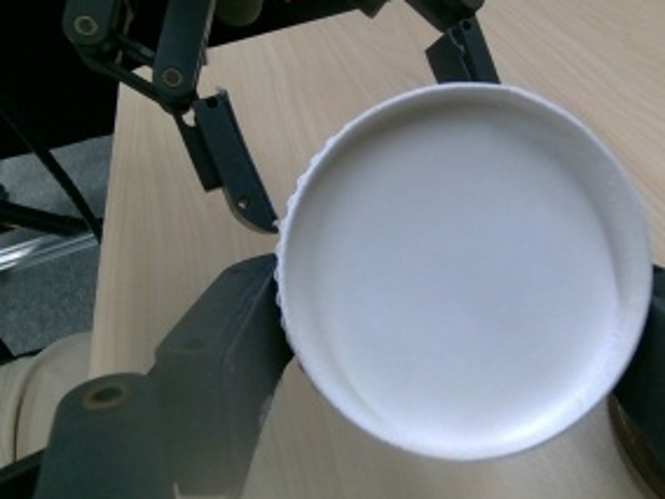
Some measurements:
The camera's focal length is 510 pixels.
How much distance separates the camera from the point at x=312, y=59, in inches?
The point at x=312, y=59 sits about 18.2 inches away.
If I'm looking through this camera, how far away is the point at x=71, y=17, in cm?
It's 13.4 centimeters away.
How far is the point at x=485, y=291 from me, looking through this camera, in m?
Close to 0.081 meters.
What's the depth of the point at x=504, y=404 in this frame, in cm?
The depth is 7.9 centimeters.
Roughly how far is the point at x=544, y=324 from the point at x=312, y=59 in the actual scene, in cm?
They're about 42.6 centimeters apart.
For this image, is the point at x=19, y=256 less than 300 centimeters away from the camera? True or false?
true
